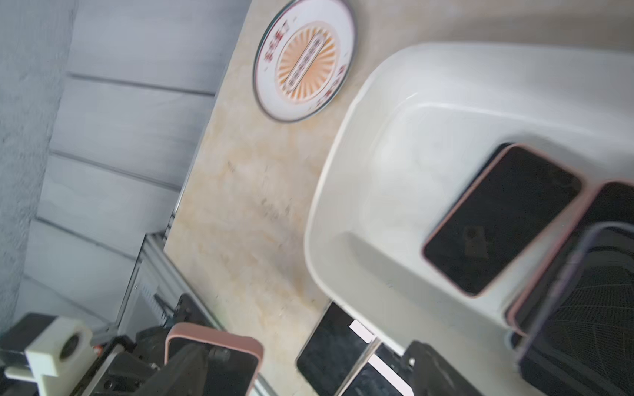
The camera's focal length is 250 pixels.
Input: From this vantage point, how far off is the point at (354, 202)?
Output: 33.5 cm
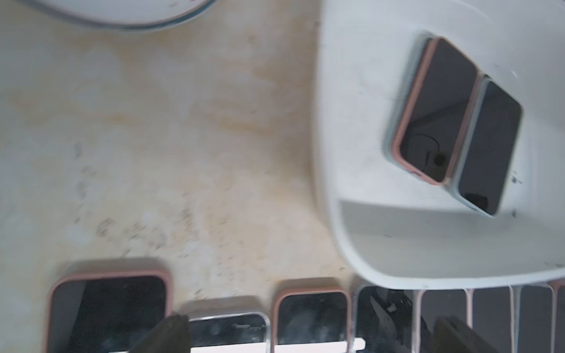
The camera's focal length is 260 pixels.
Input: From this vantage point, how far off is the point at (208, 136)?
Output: 22.5 cm
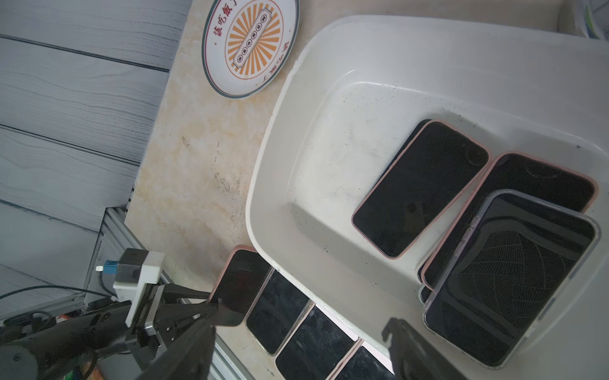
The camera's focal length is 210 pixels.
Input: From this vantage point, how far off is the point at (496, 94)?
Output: 21.8 cm
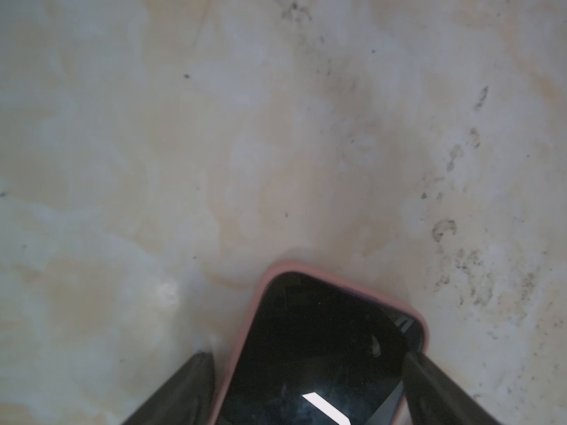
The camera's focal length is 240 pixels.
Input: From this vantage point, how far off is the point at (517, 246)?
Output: 10.2 cm
